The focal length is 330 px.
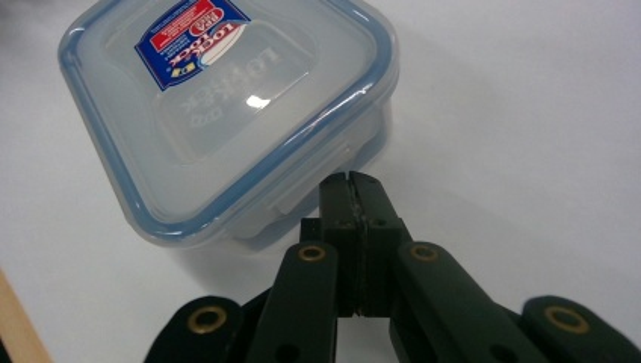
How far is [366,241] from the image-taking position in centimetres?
7.5

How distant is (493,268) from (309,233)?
6.6 cm

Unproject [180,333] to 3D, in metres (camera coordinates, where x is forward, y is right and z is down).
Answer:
(0.051, -0.022, 0.024)

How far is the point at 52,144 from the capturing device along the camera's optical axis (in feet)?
0.637

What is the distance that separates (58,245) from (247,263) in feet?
0.352

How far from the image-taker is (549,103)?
4.87 inches

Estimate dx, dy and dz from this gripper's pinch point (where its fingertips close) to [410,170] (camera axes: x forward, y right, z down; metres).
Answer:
(0.017, 0.027, -0.011)

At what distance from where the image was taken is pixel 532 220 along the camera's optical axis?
110 millimetres

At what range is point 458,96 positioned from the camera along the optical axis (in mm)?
135

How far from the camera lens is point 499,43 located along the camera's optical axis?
0.455 ft

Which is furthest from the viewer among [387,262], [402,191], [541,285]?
[402,191]

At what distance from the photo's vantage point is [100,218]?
16.4cm

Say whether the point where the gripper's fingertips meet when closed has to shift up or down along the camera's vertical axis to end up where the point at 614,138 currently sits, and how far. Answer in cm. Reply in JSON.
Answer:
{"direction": "up", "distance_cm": 2.1}

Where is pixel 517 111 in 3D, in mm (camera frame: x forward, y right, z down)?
(126, 76, -27)

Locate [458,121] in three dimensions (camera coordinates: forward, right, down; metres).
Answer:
(0.131, 0.055, -0.024)

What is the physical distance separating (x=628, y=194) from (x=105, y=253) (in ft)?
0.690

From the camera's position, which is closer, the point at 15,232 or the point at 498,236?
the point at 498,236

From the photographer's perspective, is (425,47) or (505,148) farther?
(425,47)

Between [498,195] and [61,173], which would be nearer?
[498,195]

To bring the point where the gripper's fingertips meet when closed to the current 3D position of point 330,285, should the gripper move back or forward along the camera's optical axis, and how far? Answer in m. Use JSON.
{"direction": "back", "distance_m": 0.052}

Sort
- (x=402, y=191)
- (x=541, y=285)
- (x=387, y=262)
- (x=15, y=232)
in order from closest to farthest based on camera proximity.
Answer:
(x=387, y=262), (x=541, y=285), (x=402, y=191), (x=15, y=232)

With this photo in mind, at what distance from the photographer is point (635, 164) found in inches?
4.28

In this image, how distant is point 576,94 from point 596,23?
0.035m

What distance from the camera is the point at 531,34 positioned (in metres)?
0.136

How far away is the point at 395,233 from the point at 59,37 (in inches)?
11.18

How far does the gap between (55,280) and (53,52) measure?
16.7cm

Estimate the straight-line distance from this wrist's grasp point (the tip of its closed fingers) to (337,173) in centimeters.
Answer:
1.0
